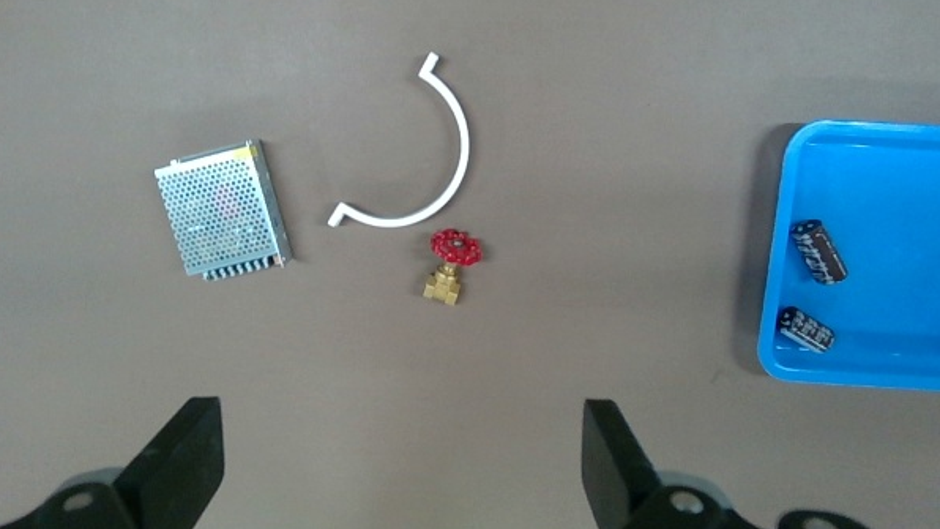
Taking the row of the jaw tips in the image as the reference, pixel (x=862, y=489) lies below it.
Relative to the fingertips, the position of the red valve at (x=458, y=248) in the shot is higher.
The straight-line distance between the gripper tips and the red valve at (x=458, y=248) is 0.44 meters.
